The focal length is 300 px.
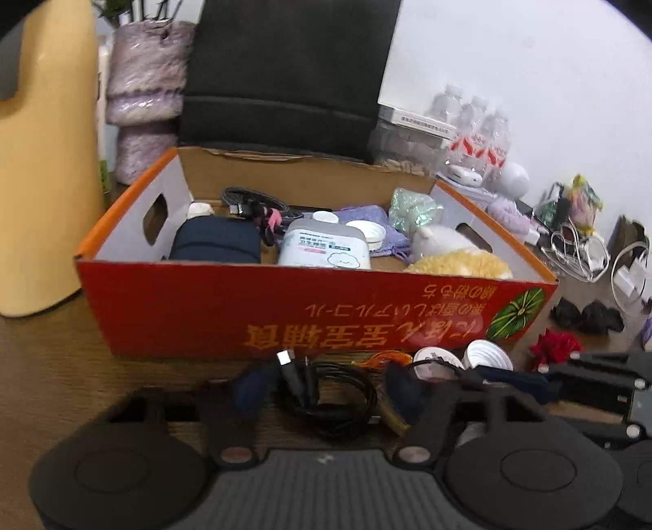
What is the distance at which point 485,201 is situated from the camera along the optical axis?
437 millimetres

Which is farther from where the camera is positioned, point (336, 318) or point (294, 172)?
point (294, 172)

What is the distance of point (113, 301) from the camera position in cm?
12.3

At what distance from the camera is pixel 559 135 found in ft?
1.60

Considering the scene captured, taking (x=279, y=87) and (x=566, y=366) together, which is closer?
(x=566, y=366)

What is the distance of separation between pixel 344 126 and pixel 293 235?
0.24 metres

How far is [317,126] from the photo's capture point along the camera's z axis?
1.158ft

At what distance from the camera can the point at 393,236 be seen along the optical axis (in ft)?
1.04

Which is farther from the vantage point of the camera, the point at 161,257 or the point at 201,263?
the point at 161,257

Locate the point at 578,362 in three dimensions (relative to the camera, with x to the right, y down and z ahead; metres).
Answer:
(0.164, 0.045, 0.143)

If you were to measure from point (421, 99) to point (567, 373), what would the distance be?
19.32 inches

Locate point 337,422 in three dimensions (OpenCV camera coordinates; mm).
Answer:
(6, 65, 143)

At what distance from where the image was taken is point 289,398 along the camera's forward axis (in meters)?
0.15

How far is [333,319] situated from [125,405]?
0.11 m

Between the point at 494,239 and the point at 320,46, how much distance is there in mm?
307

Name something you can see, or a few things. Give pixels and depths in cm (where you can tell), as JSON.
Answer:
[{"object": "wipes pack", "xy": [326, 246], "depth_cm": 20.1}, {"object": "wooden table", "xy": [61, 367]}]

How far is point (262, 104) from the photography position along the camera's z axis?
12.77 inches

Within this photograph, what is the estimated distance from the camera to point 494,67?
39.2 centimetres
